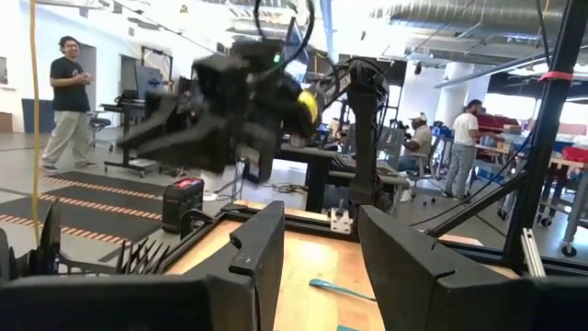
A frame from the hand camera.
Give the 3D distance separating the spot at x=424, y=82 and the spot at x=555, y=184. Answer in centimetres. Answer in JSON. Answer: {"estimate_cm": 244.2}
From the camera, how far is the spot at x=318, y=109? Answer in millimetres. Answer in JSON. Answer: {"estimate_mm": 452}
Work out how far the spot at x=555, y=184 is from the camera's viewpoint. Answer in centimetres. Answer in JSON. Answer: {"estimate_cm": 359.0}
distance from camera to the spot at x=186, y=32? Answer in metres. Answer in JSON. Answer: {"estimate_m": 4.822}
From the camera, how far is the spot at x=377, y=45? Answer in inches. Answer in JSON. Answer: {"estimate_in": 200.3}
